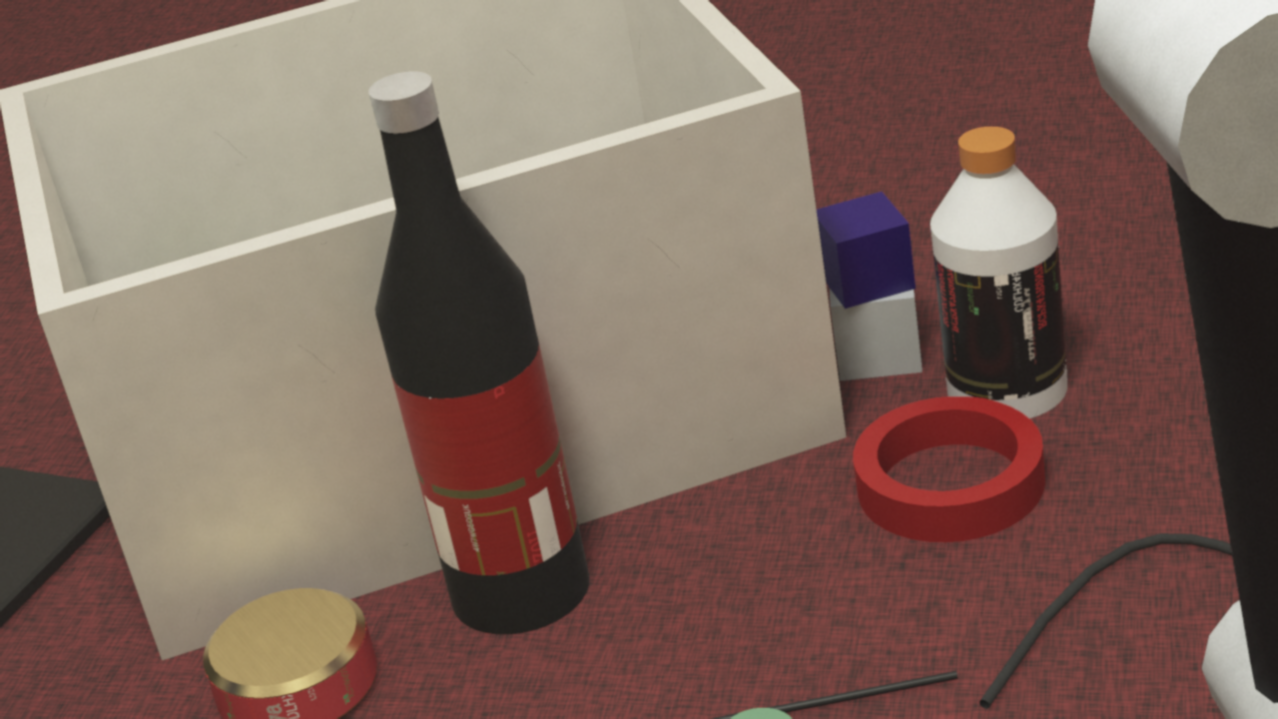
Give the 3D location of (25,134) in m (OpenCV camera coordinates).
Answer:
(-0.350, -0.129, 1.245)

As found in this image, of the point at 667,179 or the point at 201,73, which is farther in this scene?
the point at 201,73

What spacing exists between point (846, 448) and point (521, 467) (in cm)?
22.7

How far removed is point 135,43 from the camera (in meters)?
1.933

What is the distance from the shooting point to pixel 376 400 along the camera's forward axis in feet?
3.739

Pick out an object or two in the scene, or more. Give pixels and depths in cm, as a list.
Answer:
- cube (866, 250): 125.0 cm
- bottle (471, 386): 106.3 cm

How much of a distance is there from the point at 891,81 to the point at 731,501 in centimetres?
52.2

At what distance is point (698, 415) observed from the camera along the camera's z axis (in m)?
1.208

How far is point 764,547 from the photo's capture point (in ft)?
3.848

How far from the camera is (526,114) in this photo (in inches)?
55.43

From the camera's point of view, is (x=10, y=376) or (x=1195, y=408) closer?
(x=1195, y=408)

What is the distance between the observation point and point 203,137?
53.02 inches

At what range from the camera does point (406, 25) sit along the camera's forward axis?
1.354m

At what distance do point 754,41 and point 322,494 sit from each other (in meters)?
0.705

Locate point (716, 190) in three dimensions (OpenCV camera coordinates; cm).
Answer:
(4.1, -8.9, 114.4)

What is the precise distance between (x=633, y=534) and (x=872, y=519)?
13.2 centimetres

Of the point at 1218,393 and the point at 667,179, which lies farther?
the point at 667,179

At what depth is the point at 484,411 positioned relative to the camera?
1.071 meters
